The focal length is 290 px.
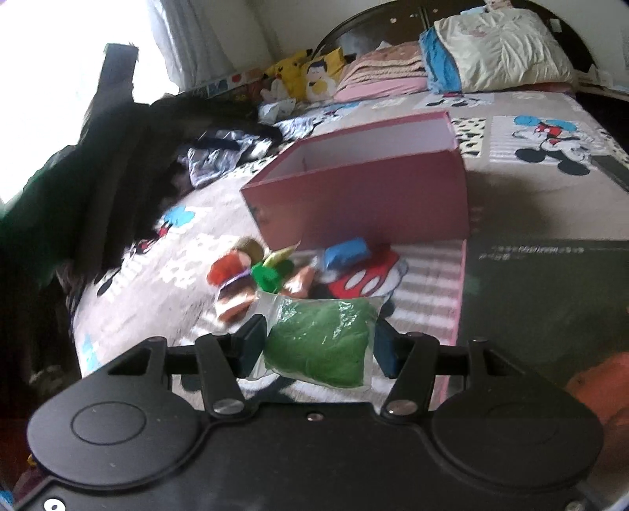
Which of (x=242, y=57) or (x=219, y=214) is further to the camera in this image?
(x=242, y=57)

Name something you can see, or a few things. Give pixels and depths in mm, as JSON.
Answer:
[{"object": "pink box", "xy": [362, 196], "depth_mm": 317}, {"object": "blue packet", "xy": [348, 251], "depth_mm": 329}, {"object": "green clay packet", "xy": [320, 344], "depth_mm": 116}, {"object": "bedspread", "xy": [531, 204], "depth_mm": 309}]

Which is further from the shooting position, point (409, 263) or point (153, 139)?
point (409, 263)

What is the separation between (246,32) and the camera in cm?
168.6

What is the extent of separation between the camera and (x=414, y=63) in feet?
3.659

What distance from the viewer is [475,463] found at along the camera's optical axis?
0.120 ft

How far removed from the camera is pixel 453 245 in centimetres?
30.3

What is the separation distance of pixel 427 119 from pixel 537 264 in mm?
305

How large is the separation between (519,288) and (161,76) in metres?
1.799

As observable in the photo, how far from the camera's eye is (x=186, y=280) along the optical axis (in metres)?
0.443

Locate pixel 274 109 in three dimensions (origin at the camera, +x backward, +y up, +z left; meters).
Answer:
(-1.439, 0.782, 0.226)

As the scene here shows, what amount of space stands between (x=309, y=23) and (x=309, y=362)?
2277 mm

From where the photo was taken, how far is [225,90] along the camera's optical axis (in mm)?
1598

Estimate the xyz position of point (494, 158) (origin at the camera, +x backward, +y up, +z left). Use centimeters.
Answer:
(-43.5, 17.1, -32.1)

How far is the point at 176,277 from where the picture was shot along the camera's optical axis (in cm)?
46.6

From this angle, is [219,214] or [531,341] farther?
[219,214]

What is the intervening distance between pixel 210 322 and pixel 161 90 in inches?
60.84

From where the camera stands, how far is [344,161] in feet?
1.664
